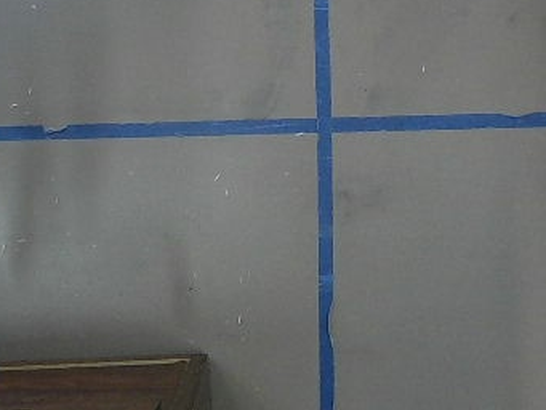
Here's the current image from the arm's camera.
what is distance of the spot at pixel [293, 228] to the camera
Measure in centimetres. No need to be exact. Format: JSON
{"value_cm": 50}
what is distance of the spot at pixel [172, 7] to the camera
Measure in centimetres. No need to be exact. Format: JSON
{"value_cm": 49}
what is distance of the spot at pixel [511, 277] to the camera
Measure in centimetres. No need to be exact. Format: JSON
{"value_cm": 51}
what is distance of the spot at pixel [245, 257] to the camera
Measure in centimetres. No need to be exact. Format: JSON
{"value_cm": 51}
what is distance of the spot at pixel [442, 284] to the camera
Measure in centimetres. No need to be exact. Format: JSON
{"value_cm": 51}
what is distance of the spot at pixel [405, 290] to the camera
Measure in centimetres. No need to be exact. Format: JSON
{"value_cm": 51}
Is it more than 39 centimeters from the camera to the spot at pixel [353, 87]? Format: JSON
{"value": true}
